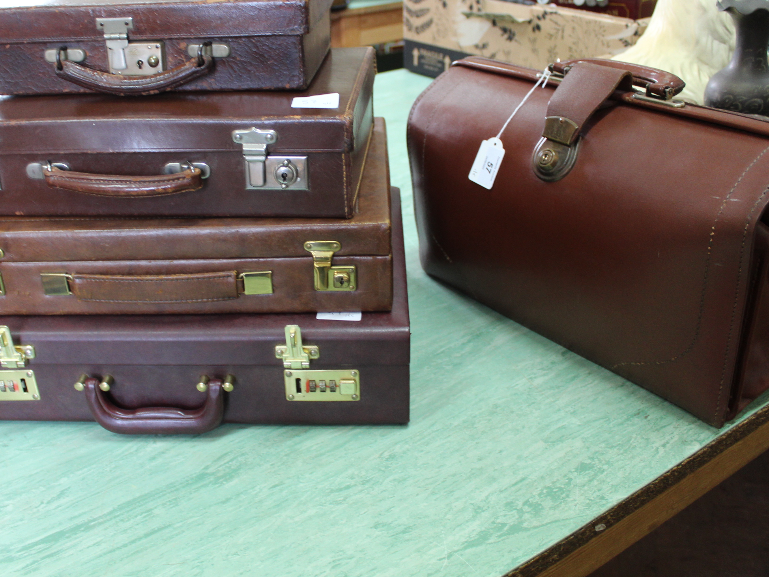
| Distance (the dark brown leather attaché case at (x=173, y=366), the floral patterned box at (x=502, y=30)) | 0.96 m |
